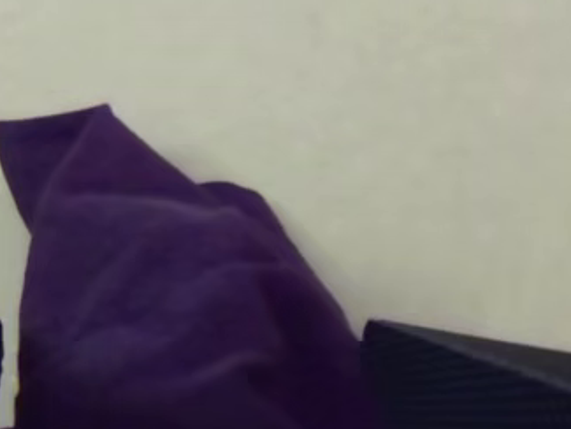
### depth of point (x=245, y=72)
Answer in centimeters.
23.8

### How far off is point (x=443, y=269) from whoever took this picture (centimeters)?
19.5

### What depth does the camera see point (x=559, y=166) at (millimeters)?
210

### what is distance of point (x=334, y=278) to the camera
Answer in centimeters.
19.6

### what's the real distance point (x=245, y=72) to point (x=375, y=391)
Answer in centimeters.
16.2

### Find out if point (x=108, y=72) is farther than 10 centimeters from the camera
Yes

